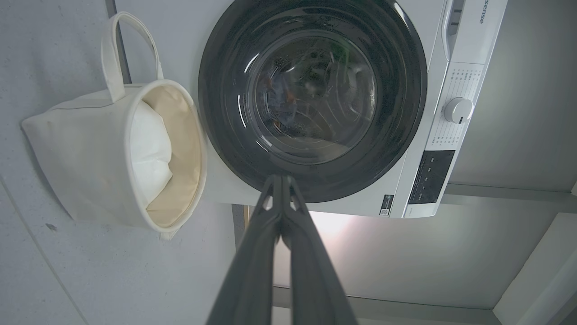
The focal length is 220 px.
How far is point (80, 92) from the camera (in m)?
0.418
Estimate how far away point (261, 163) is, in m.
0.546
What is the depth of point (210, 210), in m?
1.134
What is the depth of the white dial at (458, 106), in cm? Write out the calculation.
True size ~ 5.5 cm
Edge pixels: (454, 123), (461, 97)
Apparent size = sqrt((461 - 454)**2 + (123 - 97)**2) = 27 px
Distance from the camera = focal length * true size / apparent size = 220 * 5.5 / 27 = 44.8 cm
